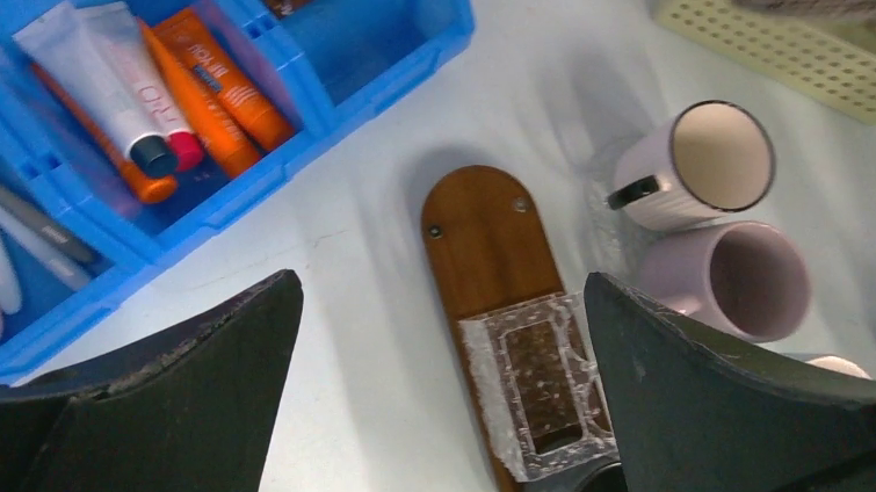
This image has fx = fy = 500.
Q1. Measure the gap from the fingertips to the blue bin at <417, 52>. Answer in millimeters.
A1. 302 millimeters

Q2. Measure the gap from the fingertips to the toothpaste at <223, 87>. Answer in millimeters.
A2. 332 millimeters

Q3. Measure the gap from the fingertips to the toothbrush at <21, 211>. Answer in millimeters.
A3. 383 millimeters

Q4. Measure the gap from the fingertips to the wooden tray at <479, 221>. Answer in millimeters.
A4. 265 millimeters

